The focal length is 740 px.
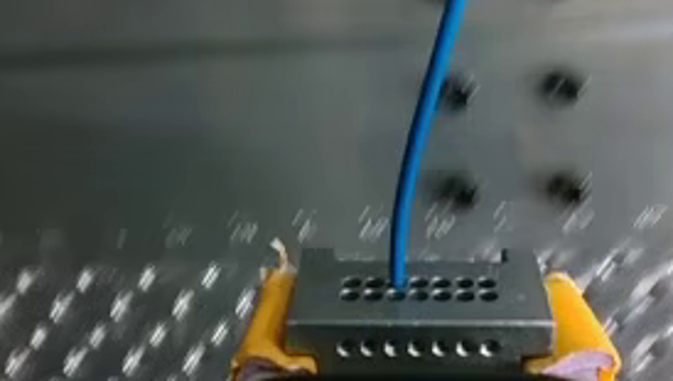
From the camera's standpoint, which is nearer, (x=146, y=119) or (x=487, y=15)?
(x=487, y=15)

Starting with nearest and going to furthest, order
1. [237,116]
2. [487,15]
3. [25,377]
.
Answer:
[487,15] < [237,116] < [25,377]

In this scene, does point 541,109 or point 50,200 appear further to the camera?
point 50,200

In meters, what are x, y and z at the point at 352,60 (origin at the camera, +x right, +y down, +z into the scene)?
(0.004, -0.036, 0.206)

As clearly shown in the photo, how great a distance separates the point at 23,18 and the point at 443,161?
0.125m

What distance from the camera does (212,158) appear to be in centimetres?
22.2

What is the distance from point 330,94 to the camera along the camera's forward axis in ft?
0.689

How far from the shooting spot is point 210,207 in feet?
0.743

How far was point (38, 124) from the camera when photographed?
228mm

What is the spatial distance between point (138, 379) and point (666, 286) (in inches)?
6.64

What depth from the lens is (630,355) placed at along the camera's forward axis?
0.218 m

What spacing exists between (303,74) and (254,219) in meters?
0.047

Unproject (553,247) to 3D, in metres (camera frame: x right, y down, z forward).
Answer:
(0.064, 0.017, 0.212)

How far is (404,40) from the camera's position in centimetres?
20.2

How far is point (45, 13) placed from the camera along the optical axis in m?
0.217

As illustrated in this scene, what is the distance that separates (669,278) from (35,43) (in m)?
0.195

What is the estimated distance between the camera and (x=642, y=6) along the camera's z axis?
189 millimetres

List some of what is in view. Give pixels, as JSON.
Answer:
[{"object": "thin blue cable", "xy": [426, 121]}]
